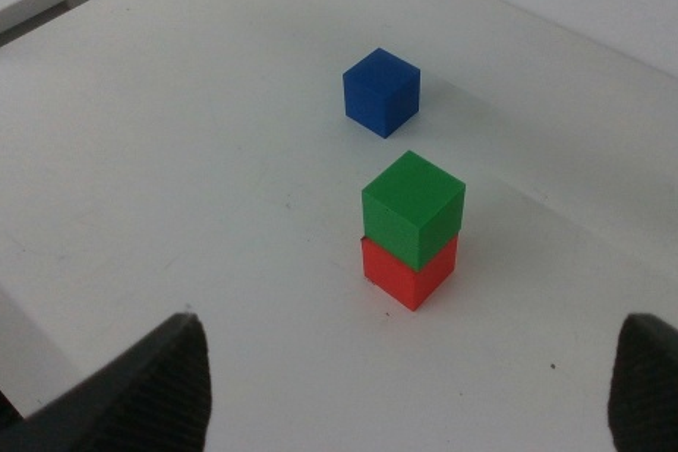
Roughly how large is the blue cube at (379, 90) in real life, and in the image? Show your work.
Real span ≈ 7.7 cm
Edges: (347, 70), (416, 113)
Apparent span = √((416 - 347)² + (113 - 70)²) = 81 px
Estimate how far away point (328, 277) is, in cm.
51.0
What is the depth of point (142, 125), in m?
0.615
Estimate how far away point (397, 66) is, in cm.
58.4
